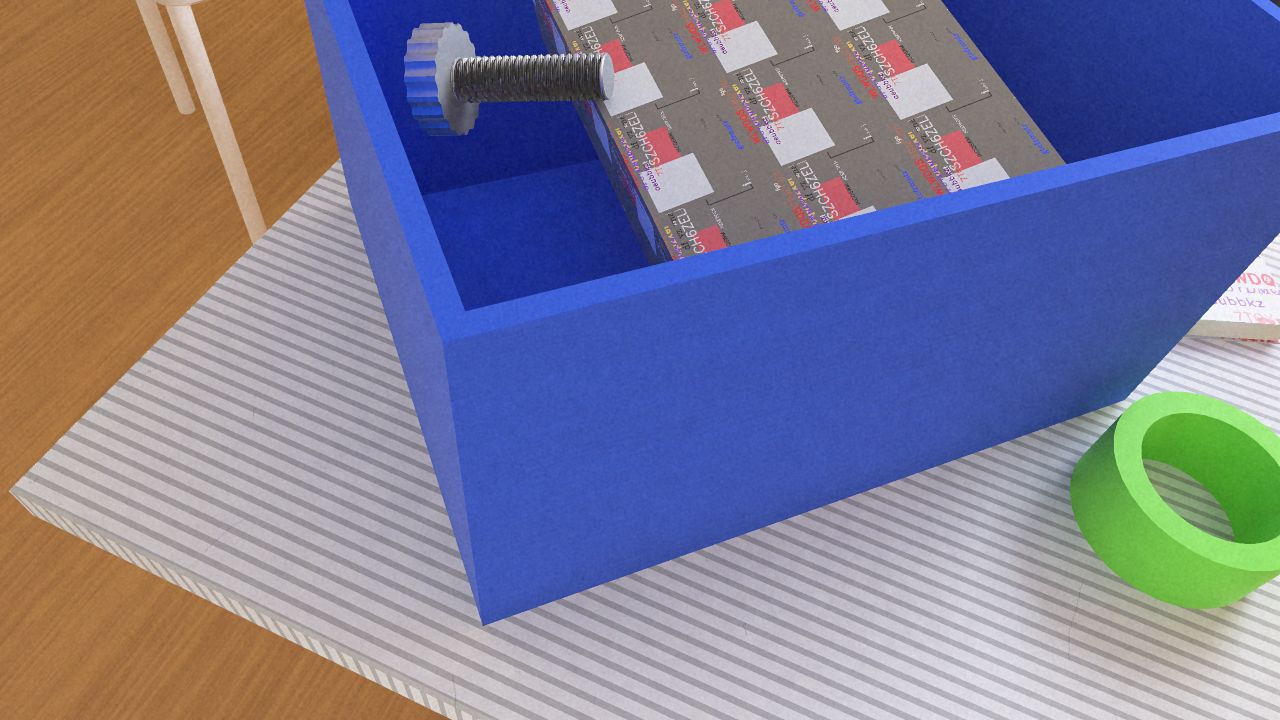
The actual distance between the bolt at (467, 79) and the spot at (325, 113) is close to 1.434m.
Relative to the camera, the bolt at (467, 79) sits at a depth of 0.388m.
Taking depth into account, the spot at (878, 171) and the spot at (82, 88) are 1.776m apart.
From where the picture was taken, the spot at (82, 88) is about 1.663m away.
